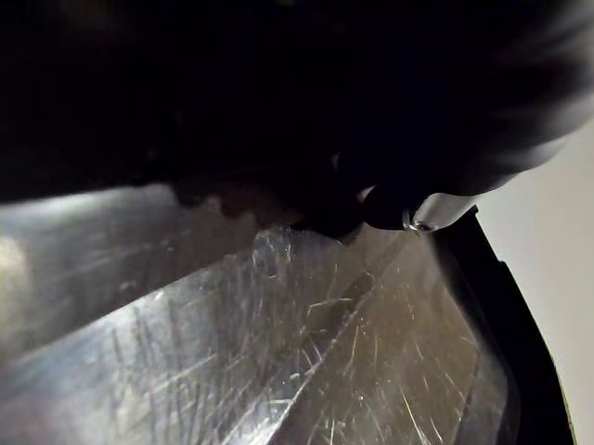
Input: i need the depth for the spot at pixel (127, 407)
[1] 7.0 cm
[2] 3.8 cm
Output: [1]
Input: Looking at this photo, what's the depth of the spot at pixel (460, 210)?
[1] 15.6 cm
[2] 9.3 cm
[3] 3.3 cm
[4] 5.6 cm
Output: [2]
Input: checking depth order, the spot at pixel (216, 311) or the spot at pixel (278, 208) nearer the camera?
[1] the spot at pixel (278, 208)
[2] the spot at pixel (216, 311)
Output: [2]
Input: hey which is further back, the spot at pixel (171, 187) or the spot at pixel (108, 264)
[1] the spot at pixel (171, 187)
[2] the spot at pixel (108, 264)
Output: [1]
